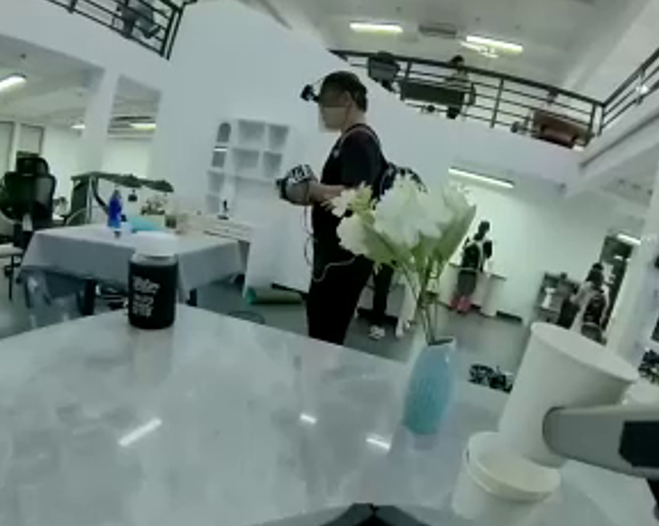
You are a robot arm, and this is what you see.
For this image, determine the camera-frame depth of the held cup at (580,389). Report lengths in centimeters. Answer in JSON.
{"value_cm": 14.7}
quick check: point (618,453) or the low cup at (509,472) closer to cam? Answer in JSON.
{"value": "point (618,453)"}
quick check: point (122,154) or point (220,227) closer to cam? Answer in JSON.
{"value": "point (220,227)"}
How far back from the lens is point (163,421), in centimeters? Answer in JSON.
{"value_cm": 32.4}
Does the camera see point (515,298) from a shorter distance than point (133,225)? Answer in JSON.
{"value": false}
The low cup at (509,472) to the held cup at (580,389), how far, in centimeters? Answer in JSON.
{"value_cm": 8.4}
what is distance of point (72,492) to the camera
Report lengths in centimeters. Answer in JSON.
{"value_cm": 20.5}
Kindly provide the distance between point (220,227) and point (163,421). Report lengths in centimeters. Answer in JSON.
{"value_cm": 341.9}
